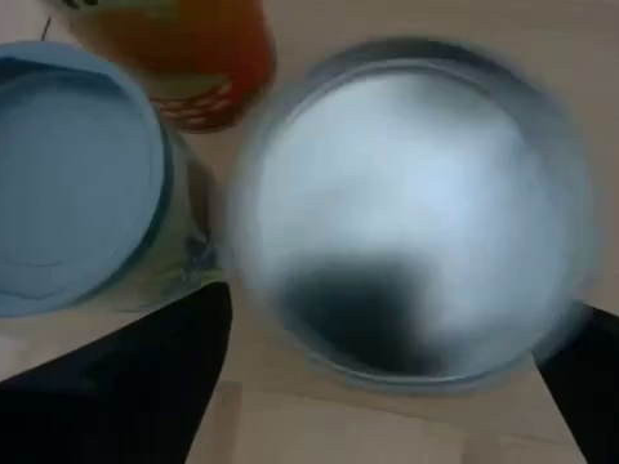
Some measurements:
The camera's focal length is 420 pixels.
Query: From where this photo was taken, how far away is point column 146, row 326? Measure in inches.
Result: approx. 3.2 inches
Query: In this picture, how far from the camera is point column 513, row 258? Measure in inches.
Result: approx. 3.1 inches
Query: Estimate the distance between the camera and point column 45, row 213. Measure in inches.
Result: approx. 4.3 inches
Query: Tell me: point column 593, row 286 or point column 490, row 151, which is nearer the camera?
Result: point column 490, row 151
Query: how far apart point column 45, row 213 and point column 513, row 258
Measure in inches.
Result: approx. 4.4 inches
Query: Check the photo: how much farther is point column 96, row 43 than point column 560, row 242? Measure in inches.
Result: approx. 2.3 inches
